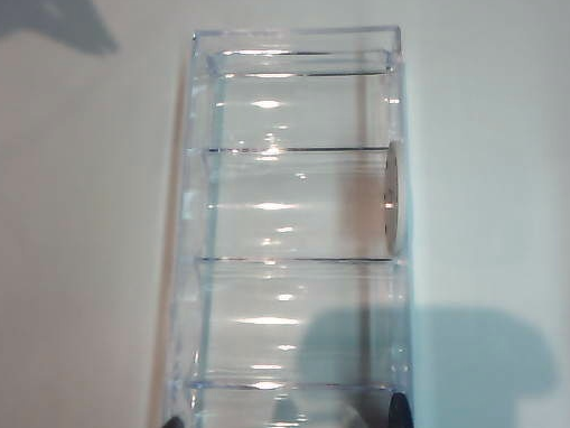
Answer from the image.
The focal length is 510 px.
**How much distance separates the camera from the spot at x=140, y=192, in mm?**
199 millimetres

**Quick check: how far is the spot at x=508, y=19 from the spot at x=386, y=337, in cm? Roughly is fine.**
14 centimetres

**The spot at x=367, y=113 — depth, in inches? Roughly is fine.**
8 inches

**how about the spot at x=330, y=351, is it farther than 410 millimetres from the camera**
No

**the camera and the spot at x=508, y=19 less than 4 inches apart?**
No

